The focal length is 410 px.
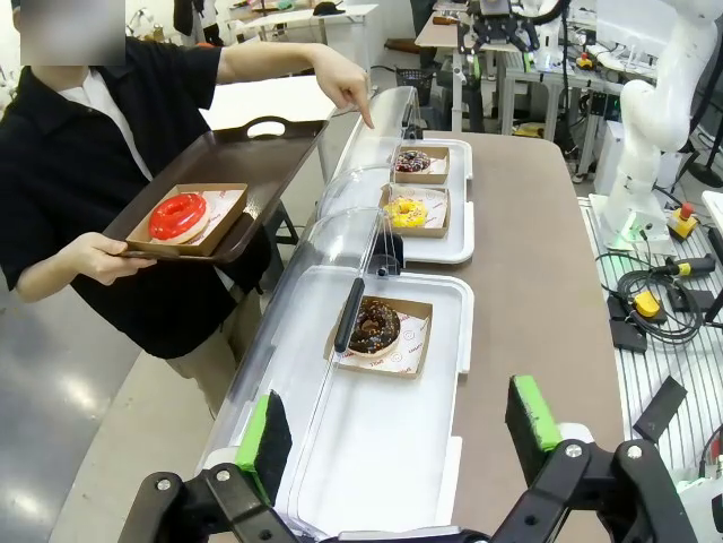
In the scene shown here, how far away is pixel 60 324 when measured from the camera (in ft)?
6.357

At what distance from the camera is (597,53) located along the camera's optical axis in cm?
182.6

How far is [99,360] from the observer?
1745 mm

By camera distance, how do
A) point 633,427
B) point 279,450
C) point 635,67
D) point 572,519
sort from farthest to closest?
1. point 635,67
2. point 633,427
3. point 572,519
4. point 279,450

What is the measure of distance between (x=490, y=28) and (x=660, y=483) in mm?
721

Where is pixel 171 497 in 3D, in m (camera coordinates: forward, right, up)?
(0.082, -0.046, -0.053)

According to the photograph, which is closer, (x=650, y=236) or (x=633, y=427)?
(x=633, y=427)

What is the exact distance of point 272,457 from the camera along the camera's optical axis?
0.377 ft

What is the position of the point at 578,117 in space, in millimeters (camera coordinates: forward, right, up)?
(2258, 1408, 1025)

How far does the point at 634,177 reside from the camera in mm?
818

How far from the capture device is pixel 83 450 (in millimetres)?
1395

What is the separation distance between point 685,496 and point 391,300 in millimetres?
599

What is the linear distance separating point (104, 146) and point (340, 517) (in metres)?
0.604

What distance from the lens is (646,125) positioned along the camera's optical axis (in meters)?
0.709

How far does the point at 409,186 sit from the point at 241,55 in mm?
452

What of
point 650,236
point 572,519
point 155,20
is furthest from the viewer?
point 155,20

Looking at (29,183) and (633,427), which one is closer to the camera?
(29,183)

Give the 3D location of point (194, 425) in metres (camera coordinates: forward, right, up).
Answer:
(1.486, -0.666, -0.601)

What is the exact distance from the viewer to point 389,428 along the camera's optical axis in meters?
0.520

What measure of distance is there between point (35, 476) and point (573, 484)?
2.132 m

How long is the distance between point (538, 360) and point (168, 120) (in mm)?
712

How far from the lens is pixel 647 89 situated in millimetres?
699

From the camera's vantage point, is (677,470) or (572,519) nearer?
(572,519)
